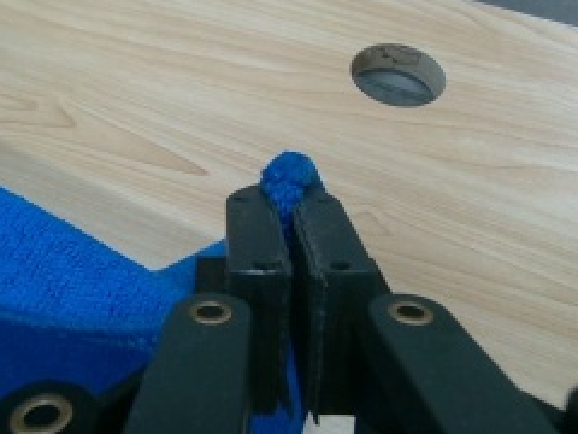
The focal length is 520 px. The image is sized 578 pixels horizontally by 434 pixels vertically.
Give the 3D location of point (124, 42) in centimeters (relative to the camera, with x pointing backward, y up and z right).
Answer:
(-28.1, 9.8, -9.3)

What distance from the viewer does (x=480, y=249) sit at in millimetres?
226

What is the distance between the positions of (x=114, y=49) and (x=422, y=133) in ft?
0.56

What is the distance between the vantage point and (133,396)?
0.208 feet

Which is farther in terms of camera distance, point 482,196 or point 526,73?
point 526,73

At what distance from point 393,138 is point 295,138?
0.155ft

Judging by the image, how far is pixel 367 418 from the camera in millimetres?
75

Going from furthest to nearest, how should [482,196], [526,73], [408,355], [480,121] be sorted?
[526,73], [480,121], [482,196], [408,355]

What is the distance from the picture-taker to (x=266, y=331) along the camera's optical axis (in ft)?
0.27

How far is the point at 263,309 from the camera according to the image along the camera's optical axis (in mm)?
80

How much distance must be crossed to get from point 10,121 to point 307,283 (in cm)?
22.0

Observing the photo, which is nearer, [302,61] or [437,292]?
[437,292]

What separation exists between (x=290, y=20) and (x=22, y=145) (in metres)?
0.16

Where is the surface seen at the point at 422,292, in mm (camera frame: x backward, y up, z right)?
(-212, -29, 51)

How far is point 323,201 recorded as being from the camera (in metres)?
0.10

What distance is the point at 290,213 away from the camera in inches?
4.03

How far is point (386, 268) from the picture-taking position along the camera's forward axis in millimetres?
216

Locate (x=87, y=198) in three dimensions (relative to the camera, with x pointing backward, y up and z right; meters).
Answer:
(-0.222, 0.008, -0.089)

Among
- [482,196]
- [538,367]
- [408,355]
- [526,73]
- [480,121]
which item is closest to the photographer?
[408,355]

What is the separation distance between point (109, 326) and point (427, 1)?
0.952 feet

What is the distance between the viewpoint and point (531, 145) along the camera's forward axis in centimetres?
26.0

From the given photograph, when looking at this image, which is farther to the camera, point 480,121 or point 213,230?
point 480,121

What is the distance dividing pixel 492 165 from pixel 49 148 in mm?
207
